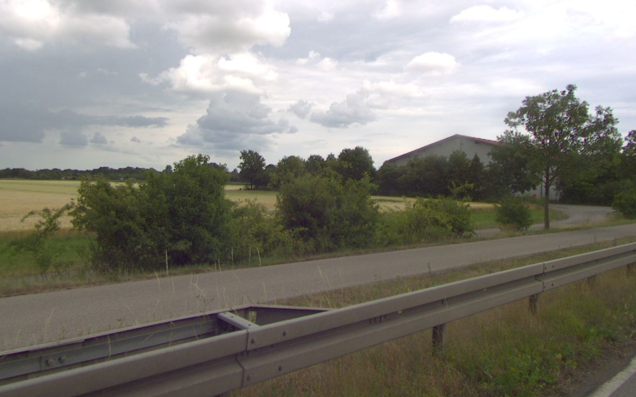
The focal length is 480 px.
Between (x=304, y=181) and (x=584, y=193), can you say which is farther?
(x=584, y=193)

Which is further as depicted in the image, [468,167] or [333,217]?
[468,167]

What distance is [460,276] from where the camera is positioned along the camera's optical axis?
9040 mm

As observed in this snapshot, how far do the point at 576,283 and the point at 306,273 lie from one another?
13.9 feet

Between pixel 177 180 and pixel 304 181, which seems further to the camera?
pixel 304 181

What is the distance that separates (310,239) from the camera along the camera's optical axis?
12.7m

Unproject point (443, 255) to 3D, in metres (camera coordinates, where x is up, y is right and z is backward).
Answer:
(-1.32, 3.00, -12.12)

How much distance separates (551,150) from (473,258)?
1414cm

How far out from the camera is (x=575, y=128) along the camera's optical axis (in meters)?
25.7

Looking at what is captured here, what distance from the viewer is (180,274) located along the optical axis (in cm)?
838

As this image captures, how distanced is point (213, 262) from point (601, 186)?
6750 centimetres

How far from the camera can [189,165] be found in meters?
10.4

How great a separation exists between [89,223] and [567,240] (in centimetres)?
1505

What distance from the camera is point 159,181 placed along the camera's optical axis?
10.1 m

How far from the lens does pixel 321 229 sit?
1301cm

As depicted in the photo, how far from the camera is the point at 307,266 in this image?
32.3 feet

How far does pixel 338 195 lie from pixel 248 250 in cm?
349

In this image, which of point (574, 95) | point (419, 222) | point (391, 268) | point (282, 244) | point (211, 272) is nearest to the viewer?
point (211, 272)

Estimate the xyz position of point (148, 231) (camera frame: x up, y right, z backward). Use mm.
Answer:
(-667, -3483, -9647)

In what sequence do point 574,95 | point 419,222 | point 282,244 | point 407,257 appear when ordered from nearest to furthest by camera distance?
point 407,257
point 282,244
point 419,222
point 574,95

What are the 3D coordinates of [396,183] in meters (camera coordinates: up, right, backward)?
(2.15, 11.46, -73.50)

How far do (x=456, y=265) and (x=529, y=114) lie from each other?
16.9 metres

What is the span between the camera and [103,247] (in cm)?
942
